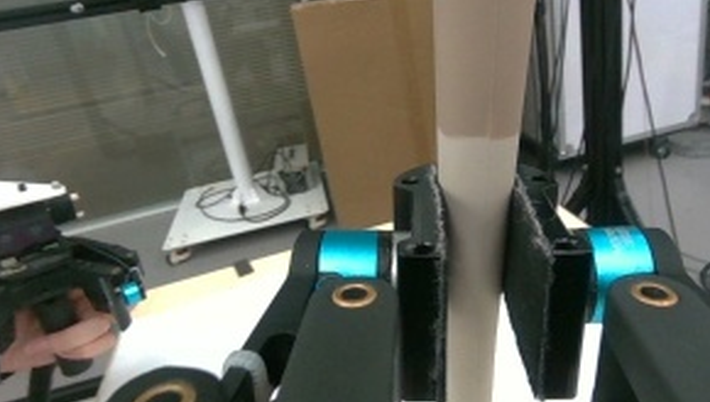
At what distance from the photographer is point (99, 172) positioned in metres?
2.747

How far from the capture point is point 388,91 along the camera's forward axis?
79.87 inches

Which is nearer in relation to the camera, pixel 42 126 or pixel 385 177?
pixel 385 177

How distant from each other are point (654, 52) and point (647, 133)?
0.360 meters

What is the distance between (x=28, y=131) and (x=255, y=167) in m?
1.027

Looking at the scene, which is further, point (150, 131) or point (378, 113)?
point (150, 131)

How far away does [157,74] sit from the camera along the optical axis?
8.614 feet

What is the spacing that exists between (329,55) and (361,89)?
0.172 m

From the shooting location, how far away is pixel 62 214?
1.397ft

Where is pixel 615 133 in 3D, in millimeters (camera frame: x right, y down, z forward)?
(727, -188, 1404)

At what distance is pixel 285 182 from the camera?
8.407 feet

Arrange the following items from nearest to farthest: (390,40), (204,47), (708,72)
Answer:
(390,40) < (204,47) < (708,72)

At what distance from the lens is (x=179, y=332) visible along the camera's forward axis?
62.0 centimetres

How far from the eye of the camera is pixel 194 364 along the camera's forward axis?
22.09 inches

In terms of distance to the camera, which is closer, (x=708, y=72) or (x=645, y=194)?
(x=645, y=194)

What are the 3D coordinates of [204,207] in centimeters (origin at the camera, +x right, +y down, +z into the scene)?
(-69.2, 2.7, 258.6)

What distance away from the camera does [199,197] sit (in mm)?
2730

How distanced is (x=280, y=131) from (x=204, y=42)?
736mm

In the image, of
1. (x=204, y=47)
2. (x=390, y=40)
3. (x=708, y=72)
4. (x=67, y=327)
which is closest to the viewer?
(x=67, y=327)

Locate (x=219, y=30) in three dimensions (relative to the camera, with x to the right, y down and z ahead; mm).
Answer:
(-629, -803, 2572)

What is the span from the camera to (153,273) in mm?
2237

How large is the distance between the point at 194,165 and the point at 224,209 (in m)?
0.421

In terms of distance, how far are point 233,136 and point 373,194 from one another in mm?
657
